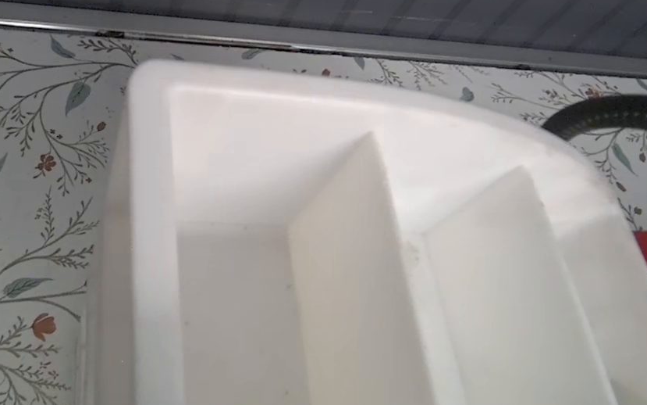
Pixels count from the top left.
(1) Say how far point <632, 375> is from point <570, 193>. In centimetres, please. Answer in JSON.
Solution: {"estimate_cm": 5.2}
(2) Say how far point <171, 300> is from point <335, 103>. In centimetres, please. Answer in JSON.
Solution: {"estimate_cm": 7.5}
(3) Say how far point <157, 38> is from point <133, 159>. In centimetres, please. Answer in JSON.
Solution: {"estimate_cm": 37.4}
